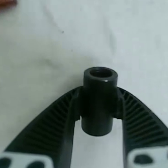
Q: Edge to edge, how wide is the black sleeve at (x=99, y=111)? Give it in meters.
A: Approximately 0.023 m.
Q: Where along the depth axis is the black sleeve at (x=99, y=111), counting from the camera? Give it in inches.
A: Approximately 4.8 in.
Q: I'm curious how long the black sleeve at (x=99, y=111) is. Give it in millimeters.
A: Approximately 43 mm.
